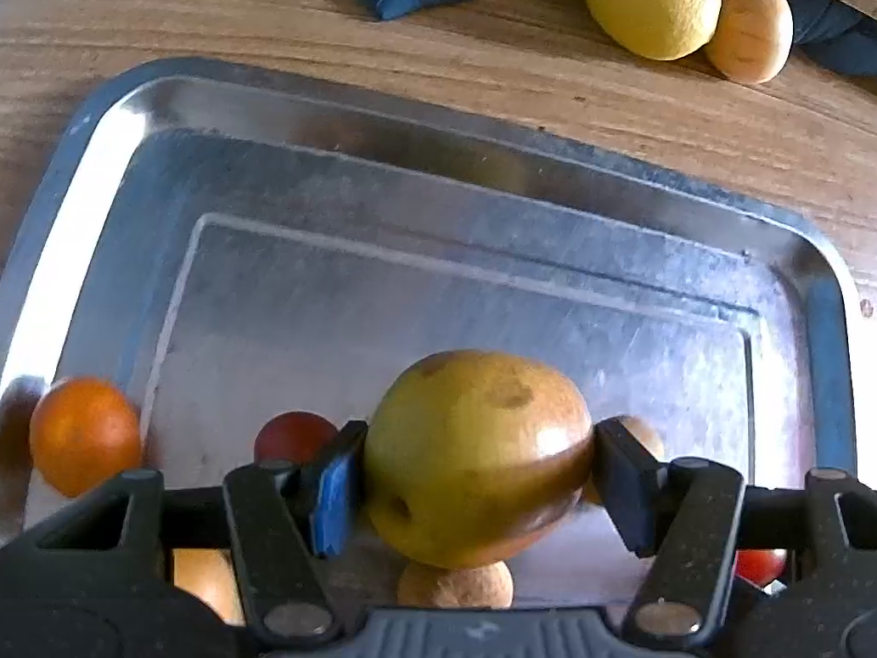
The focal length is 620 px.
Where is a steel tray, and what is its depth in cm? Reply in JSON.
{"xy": [391, 137], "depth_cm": 19.8}
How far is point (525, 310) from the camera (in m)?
0.196
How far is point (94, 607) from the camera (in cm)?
5.2
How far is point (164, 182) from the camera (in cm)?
17.8
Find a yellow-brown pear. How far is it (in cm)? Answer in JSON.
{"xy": [477, 455], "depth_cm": 11.9}
